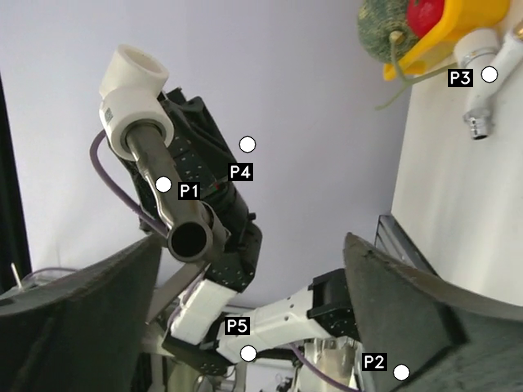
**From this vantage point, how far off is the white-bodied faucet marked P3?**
About 301 millimetres.

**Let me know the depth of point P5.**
About 504 millimetres.

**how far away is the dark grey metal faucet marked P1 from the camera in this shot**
About 164 millimetres.

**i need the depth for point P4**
About 717 millimetres.

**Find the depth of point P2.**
About 89 millimetres.

